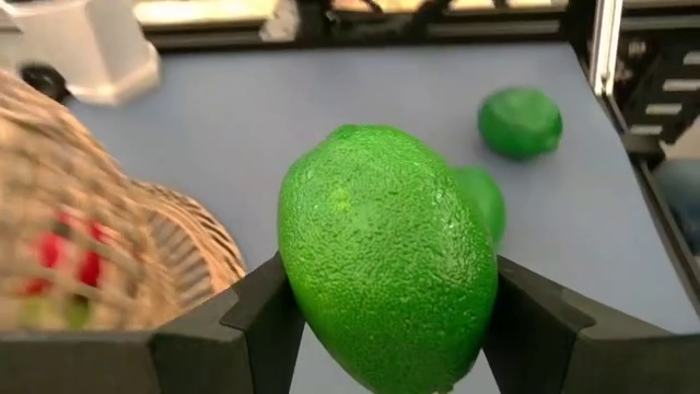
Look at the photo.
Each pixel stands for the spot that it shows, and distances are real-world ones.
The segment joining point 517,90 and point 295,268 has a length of 355 millimeters.
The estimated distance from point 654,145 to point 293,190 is 442 millimeters.
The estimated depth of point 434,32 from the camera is 506 millimeters.
